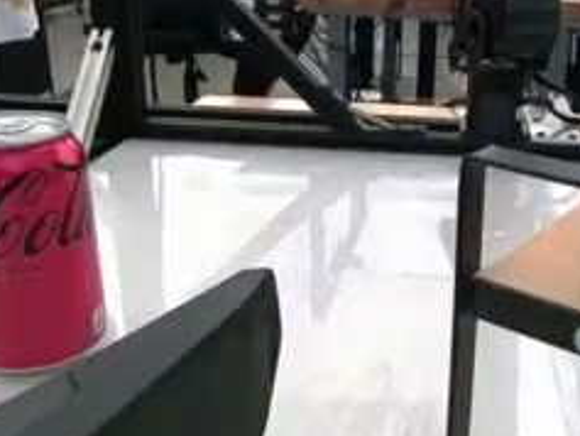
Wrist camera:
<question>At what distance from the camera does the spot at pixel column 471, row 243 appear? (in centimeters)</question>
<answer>20.3</answer>
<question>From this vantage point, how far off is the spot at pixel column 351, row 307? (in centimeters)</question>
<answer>51.3</answer>
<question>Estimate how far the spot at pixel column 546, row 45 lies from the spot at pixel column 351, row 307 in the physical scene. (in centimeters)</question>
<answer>34.2</answer>
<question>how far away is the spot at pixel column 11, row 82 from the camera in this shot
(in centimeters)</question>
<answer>417.3</answer>
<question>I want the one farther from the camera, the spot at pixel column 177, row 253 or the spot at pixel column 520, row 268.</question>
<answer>spot at pixel column 177, row 253</answer>
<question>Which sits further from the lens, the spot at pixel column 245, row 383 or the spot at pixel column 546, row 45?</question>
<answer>spot at pixel column 546, row 45</answer>
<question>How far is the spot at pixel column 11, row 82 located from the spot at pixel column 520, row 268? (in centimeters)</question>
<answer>425.6</answer>
